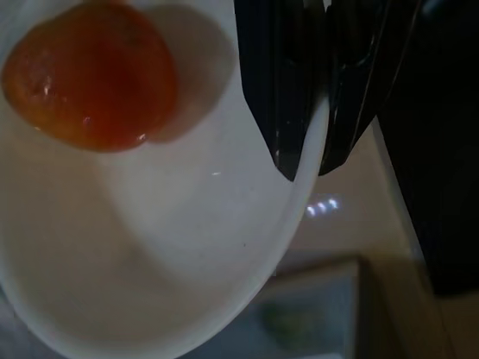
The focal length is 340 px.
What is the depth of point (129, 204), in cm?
15.0
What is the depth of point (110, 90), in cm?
11.9
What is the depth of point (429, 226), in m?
0.636
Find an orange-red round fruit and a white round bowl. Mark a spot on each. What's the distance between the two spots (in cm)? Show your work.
Orange-red round fruit: at (91, 74), depth ≈ 11.4 cm
White round bowl: at (155, 277), depth ≈ 13.1 cm
Difference in the image plane ≈ 7.3 cm
Depth difference = 13.1 - 11.4 = 1.7 cm
Straight-line distance = √(difference in the image plane² + depth difference²) = √(7.3² + 1.7²) = 7.5 cm
